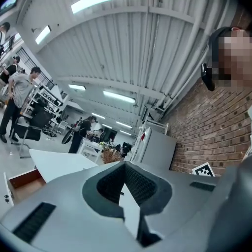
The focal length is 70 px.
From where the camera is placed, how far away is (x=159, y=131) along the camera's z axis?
2.006 metres

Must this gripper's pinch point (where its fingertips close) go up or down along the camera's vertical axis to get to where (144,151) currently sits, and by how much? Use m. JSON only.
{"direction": "down", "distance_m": 0.349}

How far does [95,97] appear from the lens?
3.737 metres

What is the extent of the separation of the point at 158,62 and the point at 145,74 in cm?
46.8

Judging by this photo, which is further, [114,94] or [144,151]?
[114,94]

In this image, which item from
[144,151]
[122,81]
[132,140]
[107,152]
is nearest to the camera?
[107,152]

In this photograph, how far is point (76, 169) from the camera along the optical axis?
449mm

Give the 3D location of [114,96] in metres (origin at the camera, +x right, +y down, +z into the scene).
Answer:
(-0.377, -1.025, 2.436)

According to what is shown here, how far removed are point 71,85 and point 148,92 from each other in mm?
3364

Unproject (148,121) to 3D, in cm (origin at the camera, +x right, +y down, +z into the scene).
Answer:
(59.0, -10.7, 187.9)

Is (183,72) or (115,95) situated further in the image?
(115,95)

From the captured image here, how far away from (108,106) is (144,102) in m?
2.195

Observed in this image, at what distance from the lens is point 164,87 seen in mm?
1824

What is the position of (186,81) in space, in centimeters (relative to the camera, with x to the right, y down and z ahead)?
(112.0, -80.2, 102.8)

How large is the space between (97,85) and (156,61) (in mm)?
2397

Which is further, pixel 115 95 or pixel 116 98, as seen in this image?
pixel 116 98

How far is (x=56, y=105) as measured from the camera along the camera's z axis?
3185 mm

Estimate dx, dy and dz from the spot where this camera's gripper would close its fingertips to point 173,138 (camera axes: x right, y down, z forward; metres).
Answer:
(0.815, 0.169, 1.067)

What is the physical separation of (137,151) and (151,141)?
1.576 feet

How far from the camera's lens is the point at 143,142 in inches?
52.09

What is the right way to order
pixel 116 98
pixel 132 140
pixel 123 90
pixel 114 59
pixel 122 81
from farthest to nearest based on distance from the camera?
pixel 132 140, pixel 116 98, pixel 123 90, pixel 122 81, pixel 114 59

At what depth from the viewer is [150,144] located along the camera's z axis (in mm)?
1156

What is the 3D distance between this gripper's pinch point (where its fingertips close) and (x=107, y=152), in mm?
613

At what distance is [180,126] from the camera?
128.2cm

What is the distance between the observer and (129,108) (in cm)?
365.8

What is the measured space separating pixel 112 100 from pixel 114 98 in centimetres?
23.1

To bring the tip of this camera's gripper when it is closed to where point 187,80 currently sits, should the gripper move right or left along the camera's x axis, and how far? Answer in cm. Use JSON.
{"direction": "right", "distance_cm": 111.6}
